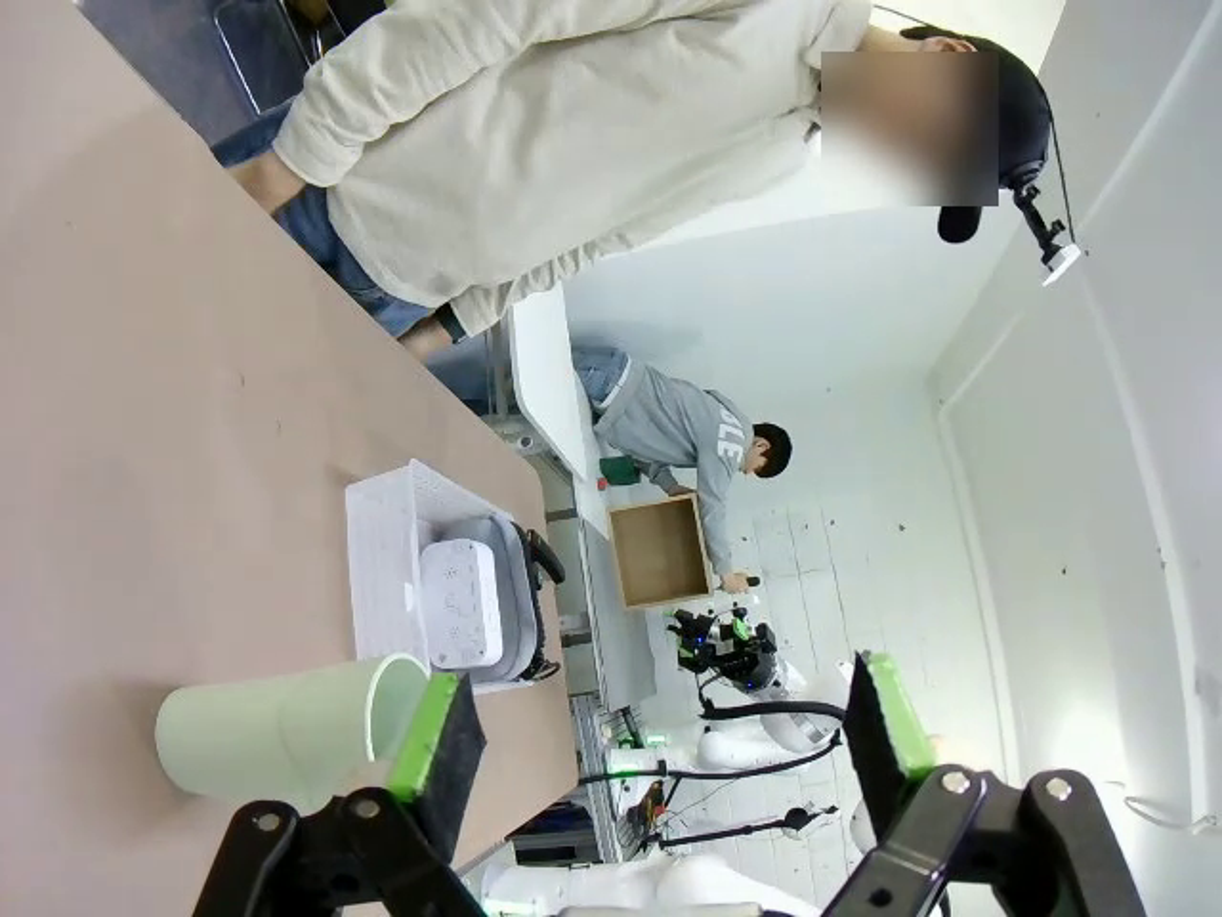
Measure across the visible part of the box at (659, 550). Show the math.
Real size ≈ 35.1 cm
Edge pixels: (651, 503), (669, 603)
Size in the image = sqrt((669 - 651)^2 + (603 - 503)^2) = 102 px
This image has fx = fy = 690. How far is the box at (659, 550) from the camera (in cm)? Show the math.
Depth = focal length * real size / size in the image = 690 * 35.1 / 102 = 237.4 cm
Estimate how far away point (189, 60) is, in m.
1.262
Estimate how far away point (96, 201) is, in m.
0.322
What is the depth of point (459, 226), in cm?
73.5
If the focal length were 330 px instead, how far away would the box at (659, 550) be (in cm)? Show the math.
Depth = focal length * real size / size in the image = 330 * 35.1 / 102 = 113.6 cm
